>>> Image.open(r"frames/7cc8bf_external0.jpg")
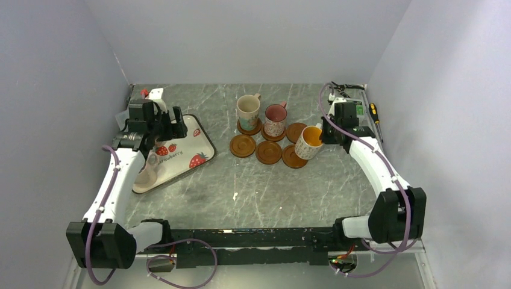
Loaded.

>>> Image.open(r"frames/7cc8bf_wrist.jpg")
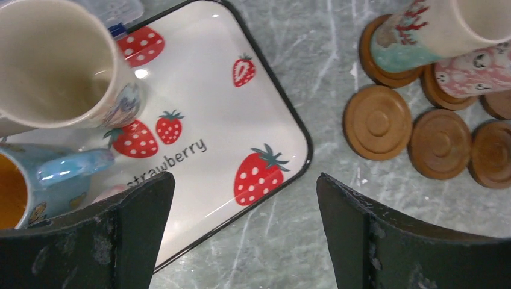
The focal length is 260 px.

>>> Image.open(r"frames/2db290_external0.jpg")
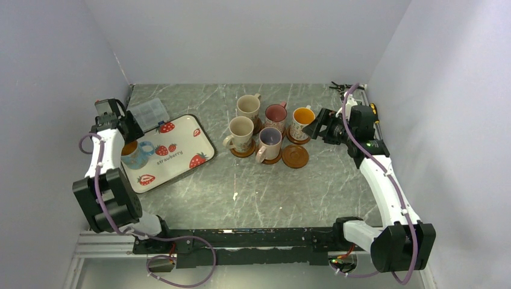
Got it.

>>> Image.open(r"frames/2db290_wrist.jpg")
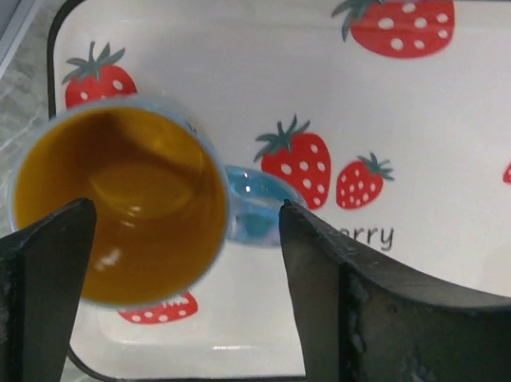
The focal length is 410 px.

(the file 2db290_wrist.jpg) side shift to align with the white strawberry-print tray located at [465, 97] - right by 0.181 m
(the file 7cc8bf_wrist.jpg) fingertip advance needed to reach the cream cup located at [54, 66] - 0.113 m
